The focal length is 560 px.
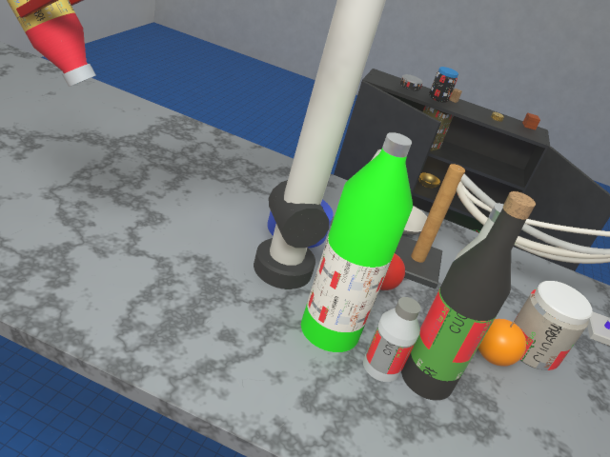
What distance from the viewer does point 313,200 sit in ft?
2.592

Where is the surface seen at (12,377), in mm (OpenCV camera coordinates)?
(-831, 425, 1624)

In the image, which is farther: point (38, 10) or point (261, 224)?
point (261, 224)

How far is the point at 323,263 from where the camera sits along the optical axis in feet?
2.384

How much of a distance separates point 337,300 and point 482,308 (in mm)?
182

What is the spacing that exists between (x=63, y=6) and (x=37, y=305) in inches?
14.64

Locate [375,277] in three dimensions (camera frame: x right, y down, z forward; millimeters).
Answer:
(89, 62, 705)

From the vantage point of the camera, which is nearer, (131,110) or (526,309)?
(526,309)

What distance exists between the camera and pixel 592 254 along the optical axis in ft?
2.912

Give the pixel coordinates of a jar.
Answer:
(552, 324)

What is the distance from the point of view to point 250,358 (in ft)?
2.402

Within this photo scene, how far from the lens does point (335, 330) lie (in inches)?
29.59

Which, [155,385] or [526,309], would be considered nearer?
[155,385]

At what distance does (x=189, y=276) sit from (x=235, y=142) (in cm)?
46.2

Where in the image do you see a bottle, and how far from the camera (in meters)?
(359, 248), 0.676 meters

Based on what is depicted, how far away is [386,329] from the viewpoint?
0.713m

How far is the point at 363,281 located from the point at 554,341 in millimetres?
321

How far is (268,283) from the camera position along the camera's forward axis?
33.62 inches

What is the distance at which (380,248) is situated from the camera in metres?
0.675
